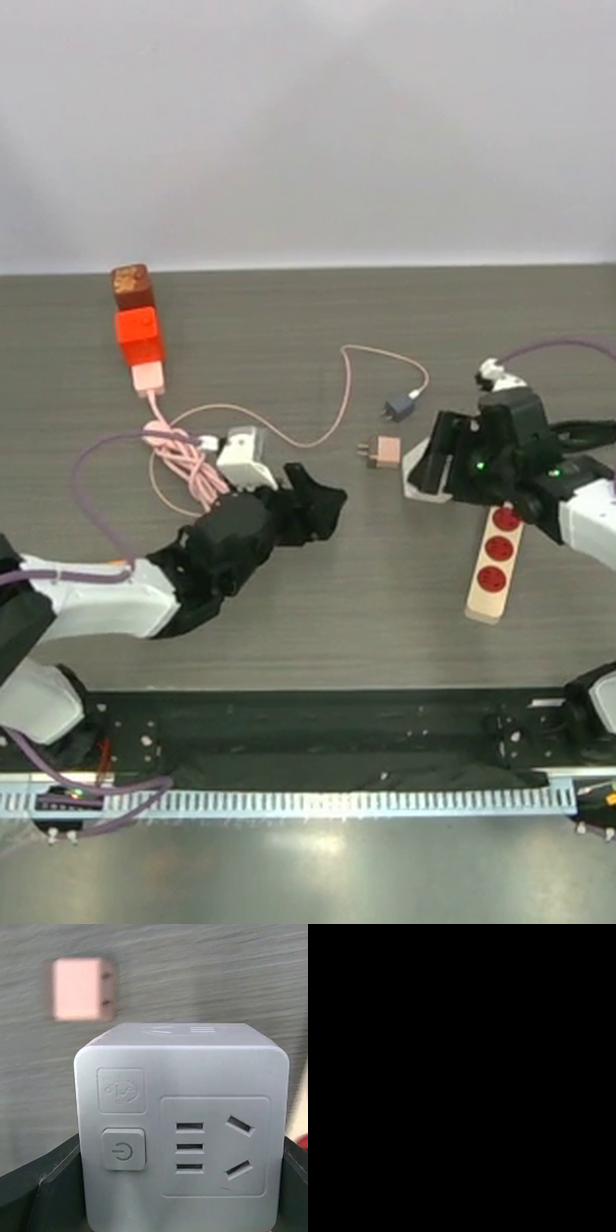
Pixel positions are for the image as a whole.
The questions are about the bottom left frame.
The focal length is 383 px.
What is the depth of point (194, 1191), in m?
0.113
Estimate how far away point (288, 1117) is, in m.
0.243
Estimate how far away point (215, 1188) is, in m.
0.113
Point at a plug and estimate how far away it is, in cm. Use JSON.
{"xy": [182, 1138], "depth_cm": 10.9}
